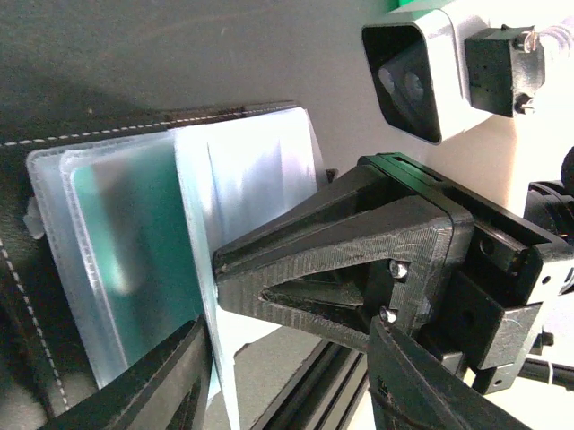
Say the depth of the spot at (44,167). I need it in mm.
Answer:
80 millimeters from the camera.
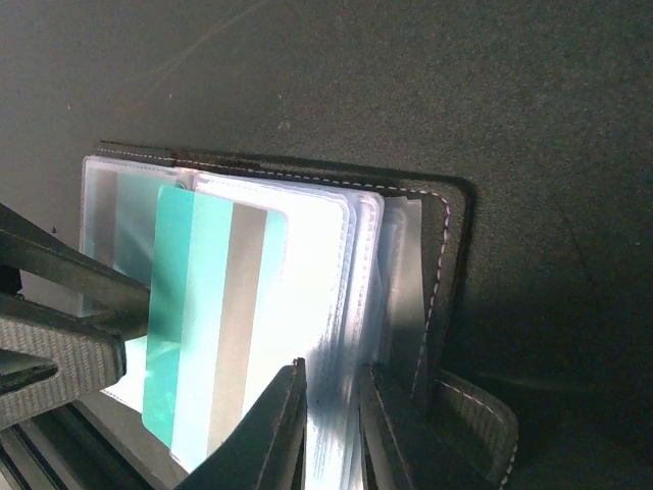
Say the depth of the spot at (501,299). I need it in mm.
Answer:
84 millimeters from the camera.
